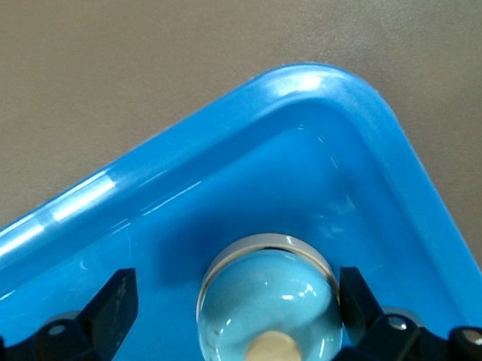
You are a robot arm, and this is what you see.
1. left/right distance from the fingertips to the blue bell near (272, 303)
Just about 1.5 centimeters right.
